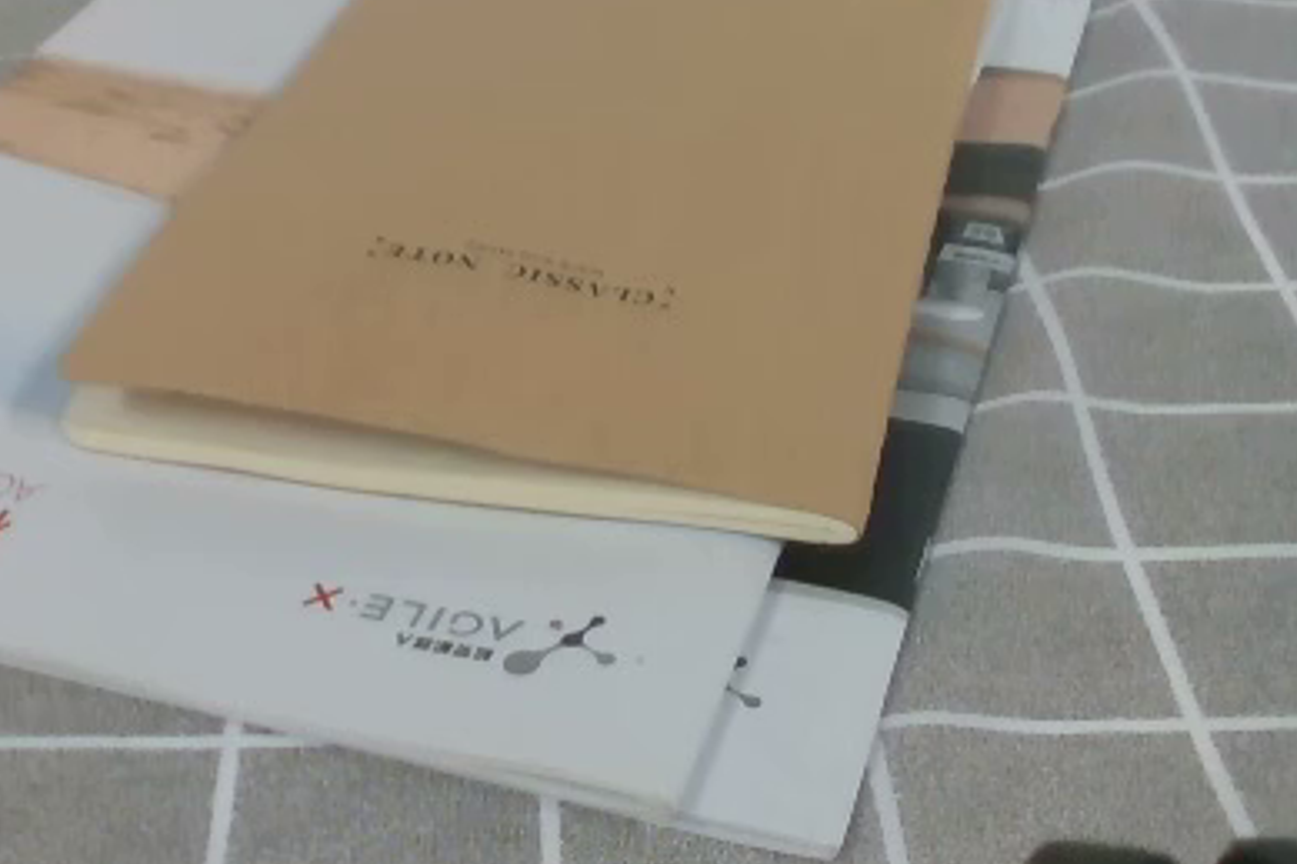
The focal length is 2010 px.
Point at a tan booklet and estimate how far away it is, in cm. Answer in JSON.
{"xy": [568, 238], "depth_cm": 38.2}
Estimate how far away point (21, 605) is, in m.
0.33
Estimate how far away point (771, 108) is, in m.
0.42
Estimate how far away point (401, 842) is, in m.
0.29
